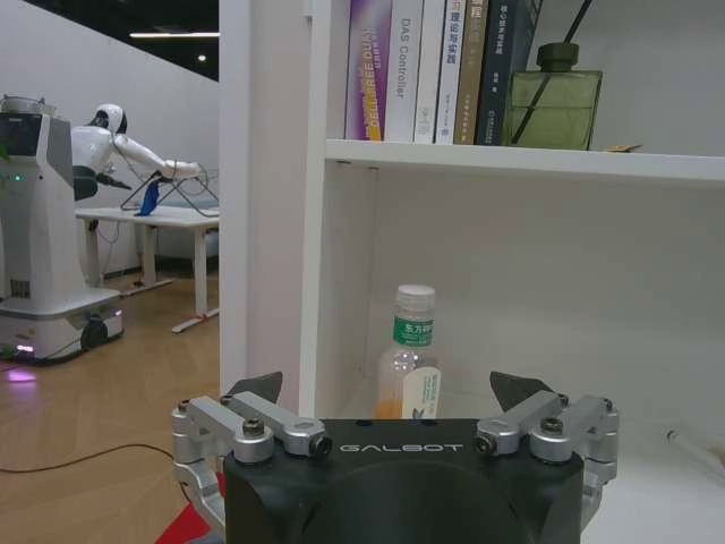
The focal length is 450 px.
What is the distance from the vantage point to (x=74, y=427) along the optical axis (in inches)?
71.38

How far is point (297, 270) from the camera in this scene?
725 mm

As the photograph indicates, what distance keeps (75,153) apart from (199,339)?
4.221ft

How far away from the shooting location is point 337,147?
423mm

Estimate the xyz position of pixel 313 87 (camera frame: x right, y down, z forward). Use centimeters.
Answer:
(-4.8, -17.7, 41.2)

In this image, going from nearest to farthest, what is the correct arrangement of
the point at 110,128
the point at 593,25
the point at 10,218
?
the point at 593,25
the point at 10,218
the point at 110,128

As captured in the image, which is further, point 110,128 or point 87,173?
point 110,128

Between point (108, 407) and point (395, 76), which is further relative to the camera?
point (108, 407)

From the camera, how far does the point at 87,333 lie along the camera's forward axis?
8.193ft

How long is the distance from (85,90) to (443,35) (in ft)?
14.148

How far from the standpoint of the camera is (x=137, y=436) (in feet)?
5.844

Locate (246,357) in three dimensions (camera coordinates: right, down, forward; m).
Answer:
(-0.203, 0.137, 0.766)

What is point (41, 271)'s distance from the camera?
2.275 metres

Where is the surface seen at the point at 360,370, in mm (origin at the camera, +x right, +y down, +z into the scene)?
(-6, 143, 695)

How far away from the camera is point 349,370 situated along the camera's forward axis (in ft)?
2.031

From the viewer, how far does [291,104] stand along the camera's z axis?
0.674m

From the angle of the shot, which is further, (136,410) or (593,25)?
(136,410)

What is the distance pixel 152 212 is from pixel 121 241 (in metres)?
1.116

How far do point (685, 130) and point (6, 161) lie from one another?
2691mm

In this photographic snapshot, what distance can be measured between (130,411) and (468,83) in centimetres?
206.5

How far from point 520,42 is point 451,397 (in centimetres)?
47.3

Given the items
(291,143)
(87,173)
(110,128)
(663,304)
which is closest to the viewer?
(663,304)

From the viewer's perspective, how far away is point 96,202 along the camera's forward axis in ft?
11.689
